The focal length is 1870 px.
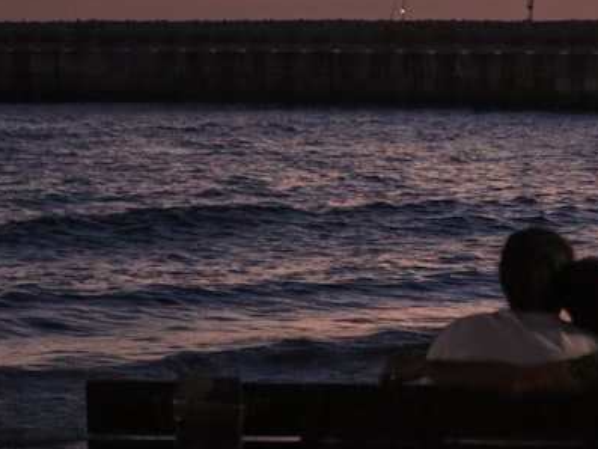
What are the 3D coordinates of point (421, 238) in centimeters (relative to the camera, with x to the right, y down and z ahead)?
(185, 22, 2840)

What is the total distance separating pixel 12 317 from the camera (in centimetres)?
1871

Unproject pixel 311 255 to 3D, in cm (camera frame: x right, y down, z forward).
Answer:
(17, 42, 2550)

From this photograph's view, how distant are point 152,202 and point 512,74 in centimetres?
3787

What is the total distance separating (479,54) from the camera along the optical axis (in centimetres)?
7253

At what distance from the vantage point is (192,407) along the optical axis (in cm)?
451

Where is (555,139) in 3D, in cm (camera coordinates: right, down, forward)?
(787, -261, 5730)

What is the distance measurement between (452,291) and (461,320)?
16473mm

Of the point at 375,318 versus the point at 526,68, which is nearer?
the point at 375,318

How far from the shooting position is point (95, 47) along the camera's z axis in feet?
264

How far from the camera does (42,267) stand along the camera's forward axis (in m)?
24.2

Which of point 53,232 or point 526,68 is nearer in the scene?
point 53,232

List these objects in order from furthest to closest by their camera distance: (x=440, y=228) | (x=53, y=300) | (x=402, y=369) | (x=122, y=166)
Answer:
(x=122, y=166)
(x=440, y=228)
(x=53, y=300)
(x=402, y=369)

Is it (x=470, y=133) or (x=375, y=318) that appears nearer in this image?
(x=375, y=318)

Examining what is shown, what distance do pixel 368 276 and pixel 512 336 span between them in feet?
59.4

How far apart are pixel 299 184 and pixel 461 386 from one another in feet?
114

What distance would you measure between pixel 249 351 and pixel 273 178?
1032 inches

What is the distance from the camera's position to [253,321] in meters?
18.5

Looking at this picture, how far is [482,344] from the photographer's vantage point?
4661mm

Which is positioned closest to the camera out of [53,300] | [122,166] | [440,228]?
[53,300]

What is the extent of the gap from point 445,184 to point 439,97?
104ft

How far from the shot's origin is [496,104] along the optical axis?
2798 inches

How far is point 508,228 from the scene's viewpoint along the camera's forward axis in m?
30.1
